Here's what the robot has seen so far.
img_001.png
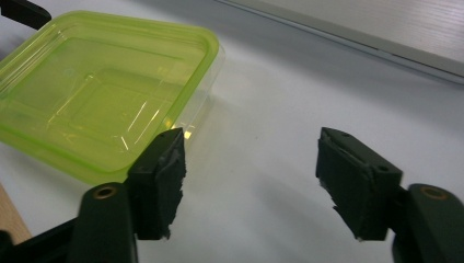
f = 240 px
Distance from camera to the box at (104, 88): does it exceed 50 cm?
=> no
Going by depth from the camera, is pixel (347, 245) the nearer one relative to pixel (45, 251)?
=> no
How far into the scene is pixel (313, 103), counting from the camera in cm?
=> 16.8 cm
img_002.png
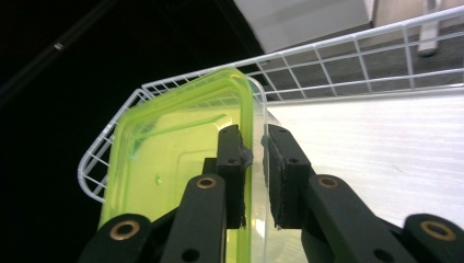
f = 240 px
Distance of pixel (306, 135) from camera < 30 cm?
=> yes
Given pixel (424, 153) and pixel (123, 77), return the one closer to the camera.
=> pixel (424, 153)
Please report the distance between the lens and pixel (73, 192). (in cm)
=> 104.0 cm
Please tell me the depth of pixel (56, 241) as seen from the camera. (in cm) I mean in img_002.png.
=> 100.2 cm
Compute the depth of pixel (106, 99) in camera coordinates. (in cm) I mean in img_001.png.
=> 20.0 cm
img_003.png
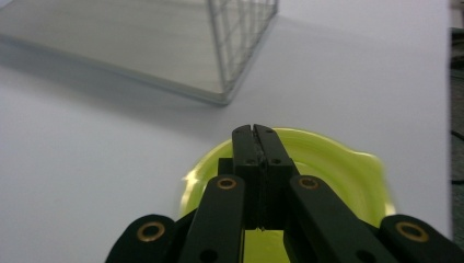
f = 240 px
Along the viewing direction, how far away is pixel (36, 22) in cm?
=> 32.1 cm
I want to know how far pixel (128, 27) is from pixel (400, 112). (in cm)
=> 31.2 cm
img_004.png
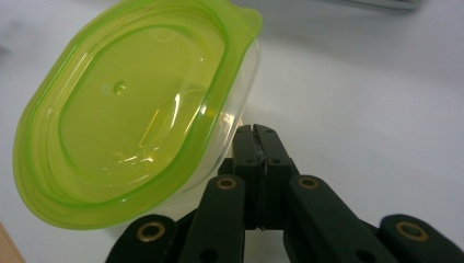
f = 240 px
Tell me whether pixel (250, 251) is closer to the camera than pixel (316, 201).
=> no
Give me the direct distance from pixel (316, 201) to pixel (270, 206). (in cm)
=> 1.8 cm
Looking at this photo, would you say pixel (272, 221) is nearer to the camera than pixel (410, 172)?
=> yes
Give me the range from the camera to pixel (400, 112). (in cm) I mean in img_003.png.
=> 21.3 cm
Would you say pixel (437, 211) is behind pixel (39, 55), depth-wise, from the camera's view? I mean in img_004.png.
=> no
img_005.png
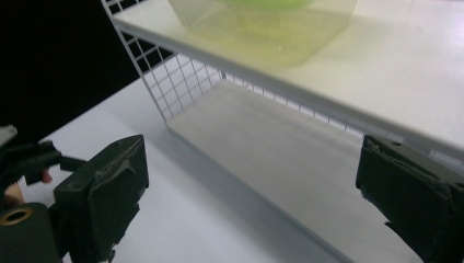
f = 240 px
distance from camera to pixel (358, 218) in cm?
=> 25.9 cm
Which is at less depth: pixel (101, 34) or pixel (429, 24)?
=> pixel (429, 24)
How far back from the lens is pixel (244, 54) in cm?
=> 17.5 cm
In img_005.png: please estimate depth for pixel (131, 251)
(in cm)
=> 30.0 cm
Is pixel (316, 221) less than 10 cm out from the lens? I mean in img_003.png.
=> yes
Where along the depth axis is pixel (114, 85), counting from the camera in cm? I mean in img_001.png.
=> 20.6 cm
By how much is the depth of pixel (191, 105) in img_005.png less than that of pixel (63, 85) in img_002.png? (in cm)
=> 53.9 cm
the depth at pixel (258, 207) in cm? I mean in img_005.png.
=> 30.4 cm
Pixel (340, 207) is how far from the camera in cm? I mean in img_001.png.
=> 8.4 cm
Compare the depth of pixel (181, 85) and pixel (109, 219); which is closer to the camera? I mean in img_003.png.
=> pixel (109, 219)
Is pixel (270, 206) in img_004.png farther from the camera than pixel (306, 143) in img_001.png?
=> no
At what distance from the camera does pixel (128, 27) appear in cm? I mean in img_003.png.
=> 29.2 cm
